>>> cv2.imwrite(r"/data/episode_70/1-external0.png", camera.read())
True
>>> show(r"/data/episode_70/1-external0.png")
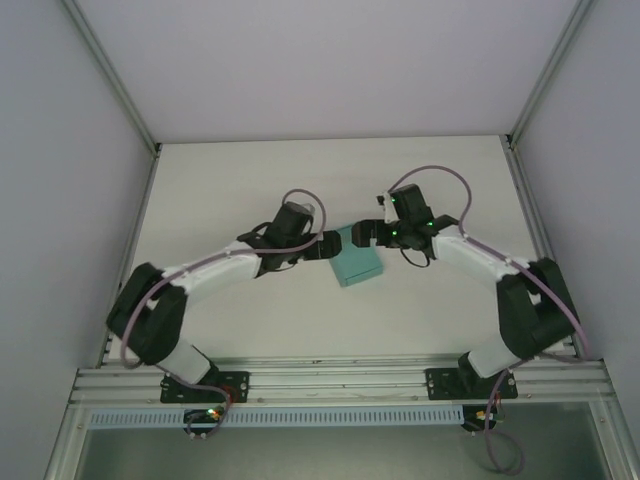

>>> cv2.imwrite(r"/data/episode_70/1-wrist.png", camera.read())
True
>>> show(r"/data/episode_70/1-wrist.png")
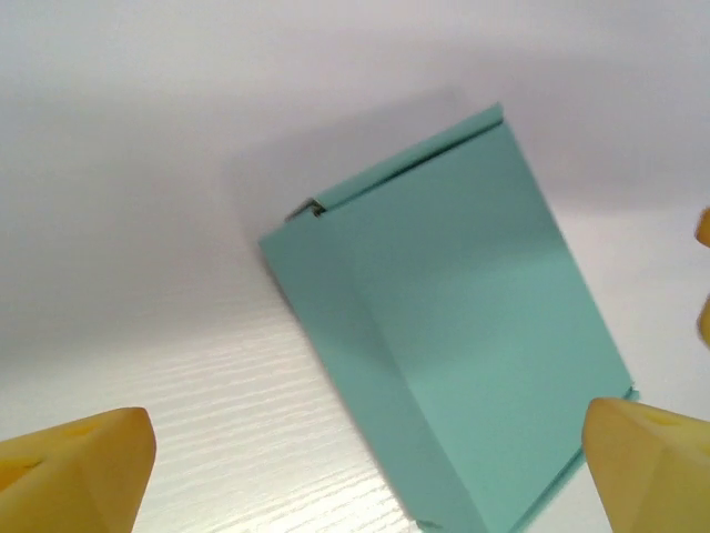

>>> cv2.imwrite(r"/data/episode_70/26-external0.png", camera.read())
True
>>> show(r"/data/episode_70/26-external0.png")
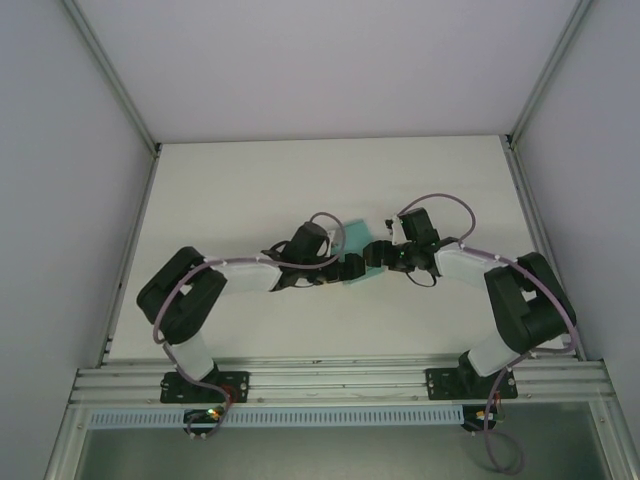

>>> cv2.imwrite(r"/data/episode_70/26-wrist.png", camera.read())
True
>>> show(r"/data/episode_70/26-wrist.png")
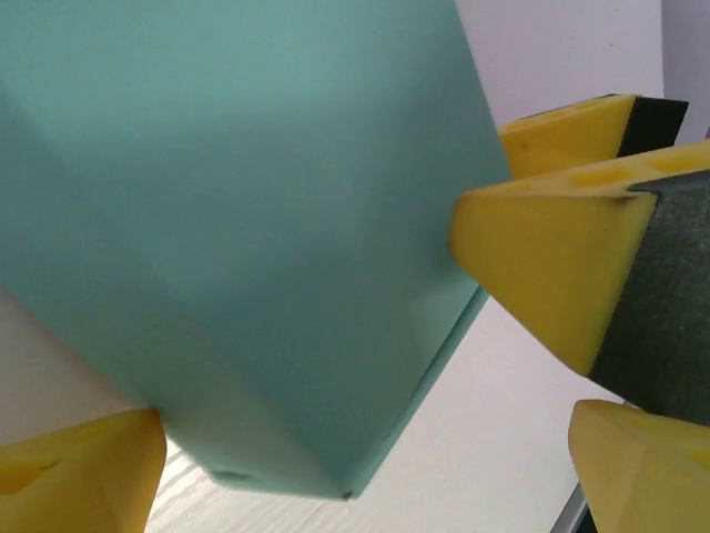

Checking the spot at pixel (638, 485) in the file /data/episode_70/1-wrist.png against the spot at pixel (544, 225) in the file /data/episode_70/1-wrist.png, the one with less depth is the spot at pixel (638, 485) in the file /data/episode_70/1-wrist.png.
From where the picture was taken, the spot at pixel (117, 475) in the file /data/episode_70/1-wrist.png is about 8.2 centimeters away.
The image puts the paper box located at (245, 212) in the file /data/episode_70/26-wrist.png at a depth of 7.6 centimeters.
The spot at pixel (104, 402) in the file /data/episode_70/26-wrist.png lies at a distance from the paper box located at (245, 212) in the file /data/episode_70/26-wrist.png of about 5.7 centimeters.
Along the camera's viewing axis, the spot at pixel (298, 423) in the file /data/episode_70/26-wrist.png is 8.5 centimeters out.
